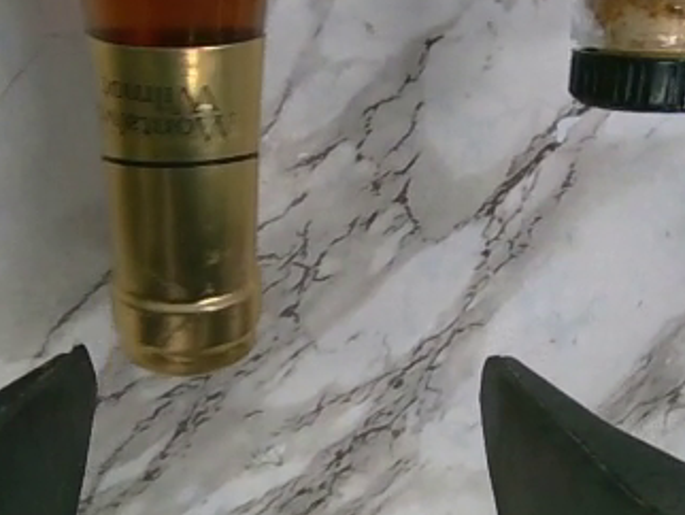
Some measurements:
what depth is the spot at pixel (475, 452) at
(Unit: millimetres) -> 265mm.
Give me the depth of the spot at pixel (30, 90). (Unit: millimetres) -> 169mm.
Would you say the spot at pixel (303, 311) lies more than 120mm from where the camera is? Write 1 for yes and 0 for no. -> 1
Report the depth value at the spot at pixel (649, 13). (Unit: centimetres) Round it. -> 15cm.
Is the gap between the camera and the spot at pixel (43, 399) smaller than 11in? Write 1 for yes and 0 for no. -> 1
